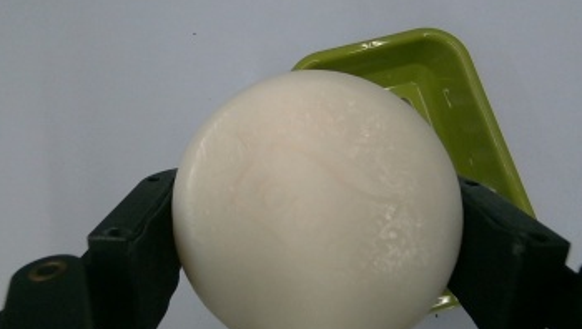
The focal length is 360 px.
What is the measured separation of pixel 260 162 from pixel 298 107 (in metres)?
0.014

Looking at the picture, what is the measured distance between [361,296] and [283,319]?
16 millimetres

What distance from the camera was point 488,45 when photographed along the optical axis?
0.221 meters

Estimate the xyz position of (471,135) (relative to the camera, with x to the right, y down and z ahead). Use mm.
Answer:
(87, -14, 179)

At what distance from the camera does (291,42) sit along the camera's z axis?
0.731 ft

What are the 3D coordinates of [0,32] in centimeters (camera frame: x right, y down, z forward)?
(-19.1, -8.7, 22.5)

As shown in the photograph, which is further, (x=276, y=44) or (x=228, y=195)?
(x=276, y=44)

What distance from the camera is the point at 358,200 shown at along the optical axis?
0.072 m

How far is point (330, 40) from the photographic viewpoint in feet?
0.731

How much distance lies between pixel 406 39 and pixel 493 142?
0.064m

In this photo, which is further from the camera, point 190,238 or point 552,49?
point 552,49

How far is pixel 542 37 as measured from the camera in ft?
0.730

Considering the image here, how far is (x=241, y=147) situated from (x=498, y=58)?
204mm

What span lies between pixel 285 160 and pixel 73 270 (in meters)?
0.044

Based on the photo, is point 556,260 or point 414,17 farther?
point 414,17

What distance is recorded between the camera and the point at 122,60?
22.0 cm

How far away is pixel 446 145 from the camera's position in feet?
0.636

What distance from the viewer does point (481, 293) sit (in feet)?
0.255

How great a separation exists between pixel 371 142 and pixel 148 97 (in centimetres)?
17.7

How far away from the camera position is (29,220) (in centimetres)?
19.6

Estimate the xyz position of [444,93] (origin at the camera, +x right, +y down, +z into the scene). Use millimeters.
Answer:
(79, -36, 191)
